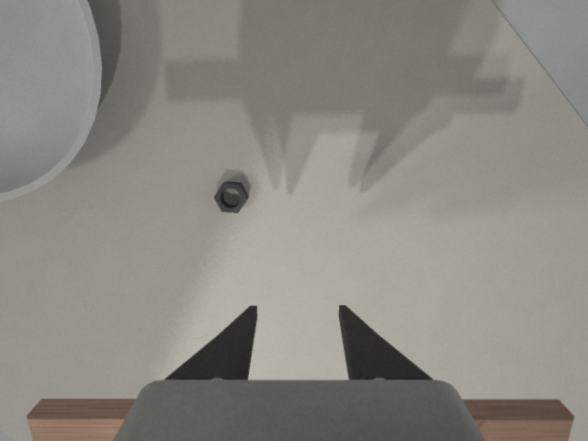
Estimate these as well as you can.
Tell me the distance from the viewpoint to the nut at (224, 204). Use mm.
166 mm.
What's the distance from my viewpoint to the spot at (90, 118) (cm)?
14.1 cm.
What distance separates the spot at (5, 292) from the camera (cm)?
18.1 cm.
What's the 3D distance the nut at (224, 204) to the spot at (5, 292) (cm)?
11.8 cm.
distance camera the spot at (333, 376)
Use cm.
19.4 cm.
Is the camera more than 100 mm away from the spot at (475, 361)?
Yes.
